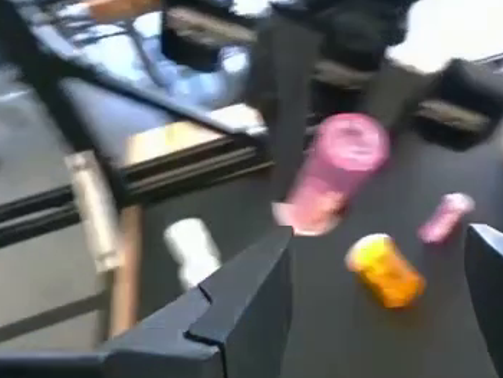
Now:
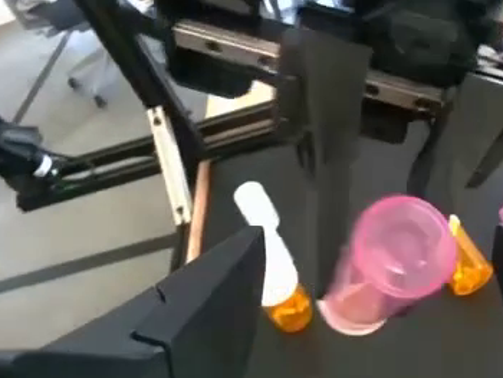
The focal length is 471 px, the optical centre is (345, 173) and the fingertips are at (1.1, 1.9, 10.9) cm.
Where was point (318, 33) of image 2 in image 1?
[285, 20]
